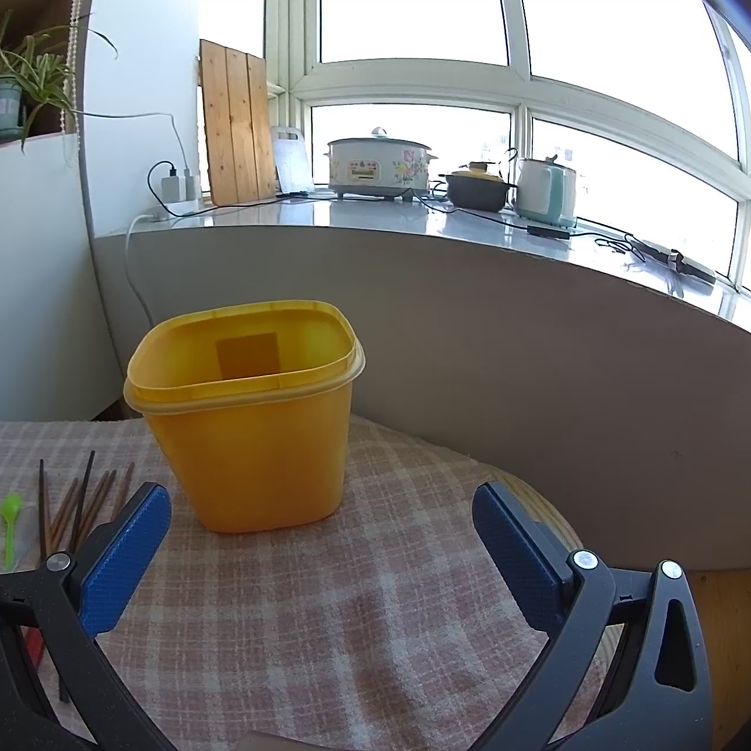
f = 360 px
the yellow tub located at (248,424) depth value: 182 mm
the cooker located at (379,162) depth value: 668 mm
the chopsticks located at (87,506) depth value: 253 mm
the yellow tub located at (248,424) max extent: 166 mm
